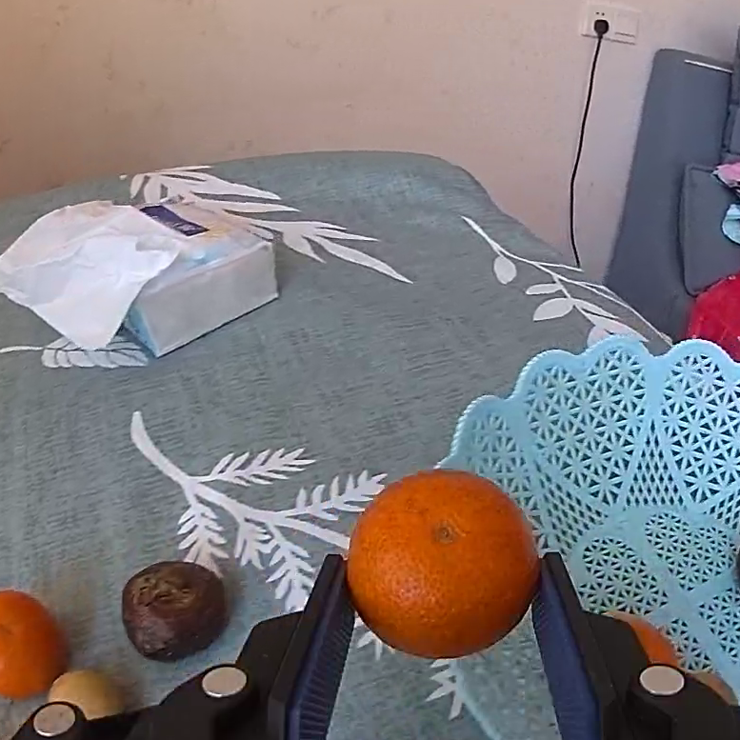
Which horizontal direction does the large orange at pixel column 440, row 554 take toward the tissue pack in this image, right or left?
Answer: left
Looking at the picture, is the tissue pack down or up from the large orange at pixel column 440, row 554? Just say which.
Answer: up
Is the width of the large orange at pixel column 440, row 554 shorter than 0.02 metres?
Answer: no
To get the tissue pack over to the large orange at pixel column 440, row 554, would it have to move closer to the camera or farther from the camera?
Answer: closer
